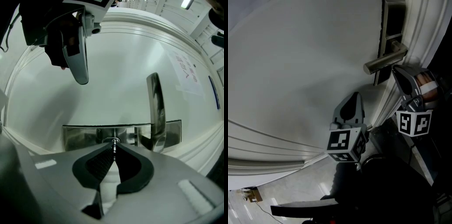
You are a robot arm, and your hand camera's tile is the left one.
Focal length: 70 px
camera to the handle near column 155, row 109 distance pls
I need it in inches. 3 inches
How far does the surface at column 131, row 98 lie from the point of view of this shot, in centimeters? 16 centimeters
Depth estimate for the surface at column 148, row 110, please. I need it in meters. 0.15 meters
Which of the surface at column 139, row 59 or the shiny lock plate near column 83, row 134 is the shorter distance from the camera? the shiny lock plate near column 83, row 134
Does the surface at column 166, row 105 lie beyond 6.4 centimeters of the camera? yes
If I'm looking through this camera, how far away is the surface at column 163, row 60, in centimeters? 17 centimeters
